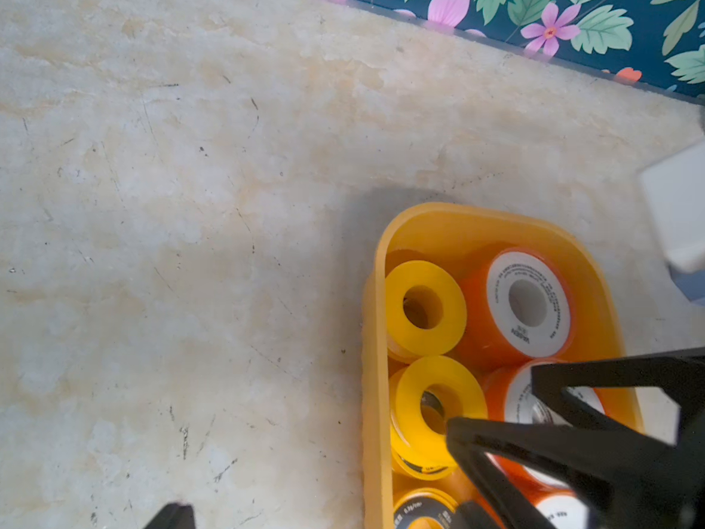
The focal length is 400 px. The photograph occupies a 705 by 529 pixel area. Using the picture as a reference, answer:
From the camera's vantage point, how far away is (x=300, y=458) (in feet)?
0.786

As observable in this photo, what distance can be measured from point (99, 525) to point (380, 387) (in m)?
0.165

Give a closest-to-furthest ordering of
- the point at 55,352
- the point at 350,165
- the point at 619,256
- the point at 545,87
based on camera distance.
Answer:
the point at 55,352, the point at 350,165, the point at 619,256, the point at 545,87

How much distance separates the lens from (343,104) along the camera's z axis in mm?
364

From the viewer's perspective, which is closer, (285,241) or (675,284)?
(285,241)

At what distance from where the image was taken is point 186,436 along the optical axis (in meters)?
0.226

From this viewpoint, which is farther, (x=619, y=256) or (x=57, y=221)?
(x=619, y=256)

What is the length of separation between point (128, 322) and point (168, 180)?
0.102m

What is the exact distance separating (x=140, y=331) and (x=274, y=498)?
0.126 meters

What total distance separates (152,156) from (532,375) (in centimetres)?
28.1

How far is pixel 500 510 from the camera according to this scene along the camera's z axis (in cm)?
13.1

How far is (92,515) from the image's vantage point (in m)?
0.198

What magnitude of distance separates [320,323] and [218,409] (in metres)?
0.085

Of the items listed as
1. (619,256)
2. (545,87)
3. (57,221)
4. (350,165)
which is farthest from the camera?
(545,87)

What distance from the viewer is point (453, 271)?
30.9 centimetres

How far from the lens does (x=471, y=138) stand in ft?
1.289

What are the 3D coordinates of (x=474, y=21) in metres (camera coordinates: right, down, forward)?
(0.133, -0.249, 0.471)

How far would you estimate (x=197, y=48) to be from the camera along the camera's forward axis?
13.53 inches

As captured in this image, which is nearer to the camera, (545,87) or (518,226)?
(518,226)

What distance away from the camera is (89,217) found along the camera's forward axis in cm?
26.1

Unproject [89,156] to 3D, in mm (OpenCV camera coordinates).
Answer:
(-186, -70, 278)

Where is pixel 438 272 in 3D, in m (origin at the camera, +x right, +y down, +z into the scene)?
(0.054, 0.006, 0.262)

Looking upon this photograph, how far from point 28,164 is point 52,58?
9.0cm
